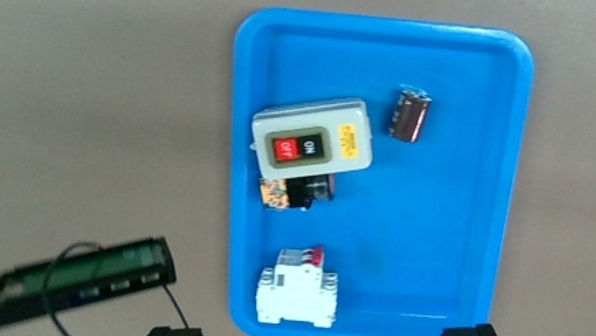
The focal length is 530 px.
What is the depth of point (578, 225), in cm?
54.0
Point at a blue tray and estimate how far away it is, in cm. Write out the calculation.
Pixel: (411, 229)
Opposite edges: (231, 170), (510, 196)
Size in pixels = √((510 - 231)² + (196 - 170)²) = 280 px
Real size ≈ 26.2 cm
Distance from the camera = focal length · real size / size in pixels = 530 · 26.2 / 280 = 49.6 cm
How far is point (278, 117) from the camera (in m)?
0.459
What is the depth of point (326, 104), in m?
0.470
